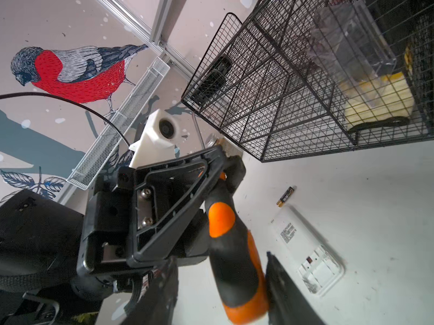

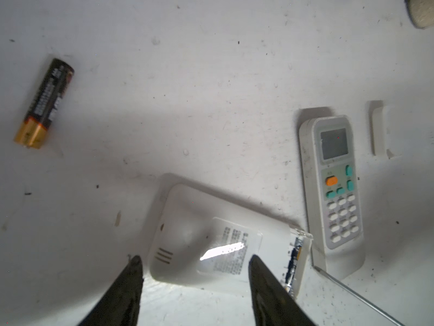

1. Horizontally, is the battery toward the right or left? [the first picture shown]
right
